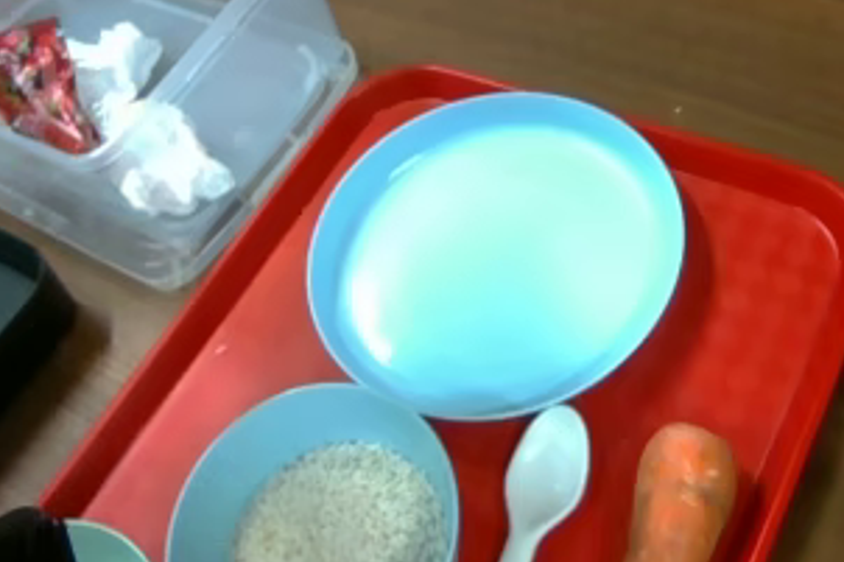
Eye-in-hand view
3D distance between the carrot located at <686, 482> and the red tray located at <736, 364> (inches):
3.0
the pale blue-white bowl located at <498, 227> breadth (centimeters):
18.4
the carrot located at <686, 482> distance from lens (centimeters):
33.8
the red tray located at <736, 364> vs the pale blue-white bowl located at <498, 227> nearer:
red tray
